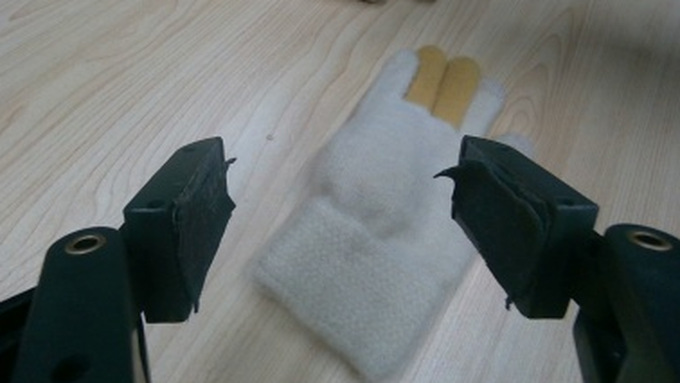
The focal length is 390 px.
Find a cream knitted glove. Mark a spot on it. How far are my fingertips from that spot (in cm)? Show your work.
Where the fingertips would meet: pixel (334, 155), depth ~ 10.8 cm
Cream knitted glove: pixel (367, 256), depth ~ 18.0 cm
Ahead = object depth - fingertip depth = 18.0 - 10.8 = 7.2 cm
Right of the fingertips ~ 1.9 cm
Down from the fingertips ~ 4.3 cm
Straight-line distance = sqrt(ahead**2 + right**2 + down**2) = sqrt(7.2**2 + 1.9**2 + 4.3**2) = 8.6 cm
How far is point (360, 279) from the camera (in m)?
0.175
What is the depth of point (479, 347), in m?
0.178
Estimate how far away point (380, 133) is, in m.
0.198
